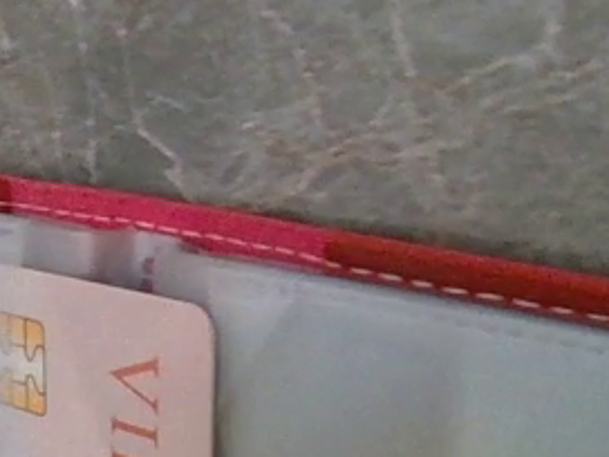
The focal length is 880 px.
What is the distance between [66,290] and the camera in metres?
0.099

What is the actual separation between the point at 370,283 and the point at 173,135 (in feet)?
0.090

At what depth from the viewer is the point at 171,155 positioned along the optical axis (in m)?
0.095

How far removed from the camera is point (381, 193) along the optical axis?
0.083 metres

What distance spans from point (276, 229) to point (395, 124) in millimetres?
16

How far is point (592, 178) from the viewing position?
2.90 inches

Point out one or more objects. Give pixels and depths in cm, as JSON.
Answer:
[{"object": "credit card", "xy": [54, 446], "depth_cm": 10.2}]

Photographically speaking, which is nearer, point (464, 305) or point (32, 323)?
point (464, 305)

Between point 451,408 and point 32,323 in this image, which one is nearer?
point 451,408

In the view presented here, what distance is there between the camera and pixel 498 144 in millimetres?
77

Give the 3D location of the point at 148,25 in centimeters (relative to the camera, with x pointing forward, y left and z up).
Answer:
(9.4, 1.7, 2.1)

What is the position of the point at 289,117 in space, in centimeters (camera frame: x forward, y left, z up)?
(8.7, 0.2, 1.1)

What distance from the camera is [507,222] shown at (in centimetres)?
7.8

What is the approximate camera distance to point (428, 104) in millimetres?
80

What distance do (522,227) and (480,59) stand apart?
0.015m

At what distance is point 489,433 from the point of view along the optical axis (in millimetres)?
79
